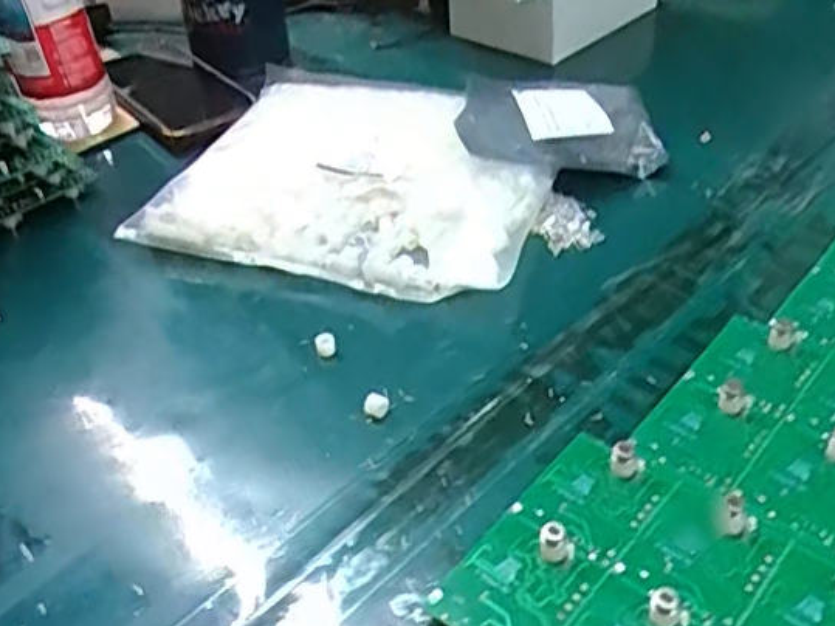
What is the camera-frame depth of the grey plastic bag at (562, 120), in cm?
59.3
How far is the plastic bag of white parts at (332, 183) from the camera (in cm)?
57.3
